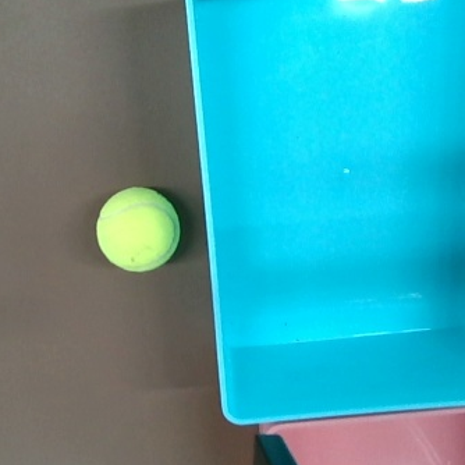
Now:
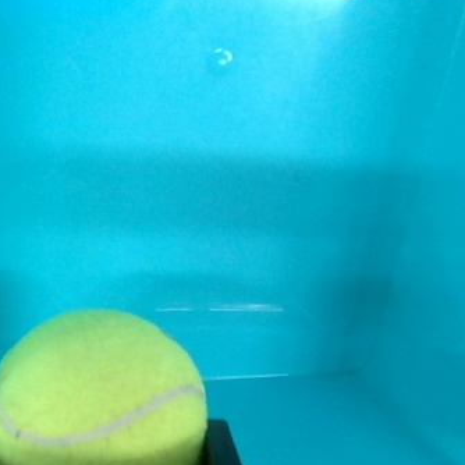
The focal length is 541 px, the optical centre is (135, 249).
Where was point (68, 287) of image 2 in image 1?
[276, 289]
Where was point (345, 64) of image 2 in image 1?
[417, 151]
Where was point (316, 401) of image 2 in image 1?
[435, 344]
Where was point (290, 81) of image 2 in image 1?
[384, 166]
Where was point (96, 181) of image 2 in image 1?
[285, 234]
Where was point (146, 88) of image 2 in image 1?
[305, 185]
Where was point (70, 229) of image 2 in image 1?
[274, 259]
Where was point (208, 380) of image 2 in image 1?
[364, 336]
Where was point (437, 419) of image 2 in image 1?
out of view
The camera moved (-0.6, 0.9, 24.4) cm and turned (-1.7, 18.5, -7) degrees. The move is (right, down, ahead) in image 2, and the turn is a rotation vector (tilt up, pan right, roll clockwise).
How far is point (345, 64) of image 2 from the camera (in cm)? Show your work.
In image 1: (417, 151)
Lens distortion: small
Without the rotation = (417, 151) rotated by (1.7, -18.5, 7) degrees = (232, 167)
Shift in x = 232 − 345 = -113 px
Pixels from centre = 232 − 135 = 97 px
Depth = (focal length × move right − pixels from centre × move ahead) ÷ shift = (541 × (-0.6) − 97 × 24.4) ÷ (-113) = (-324.6 − 2366.8) ÷ (-113) = -2691.4 ÷ (-113) = 23.8 cm
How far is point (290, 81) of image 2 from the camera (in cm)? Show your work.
In image 1: (384, 166)
Lens distortion: small
Without the rotation = (384, 166) rotated by (1.7, -18.5, 7) degrees = (203, 176)
Shift in y = 176 − 81 = 95 px
Pixels from centre = 176 − 249 = -73 px
Depth = (focal length × move down − pixels from centre × move ahead) ÷ shift = (541 × 0.9 − (-73) × 24.4) ÷ 95 = (486.9 − (-1781.2)) ÷ 95 = 2268.1 ÷ 95 = 23.9 cm
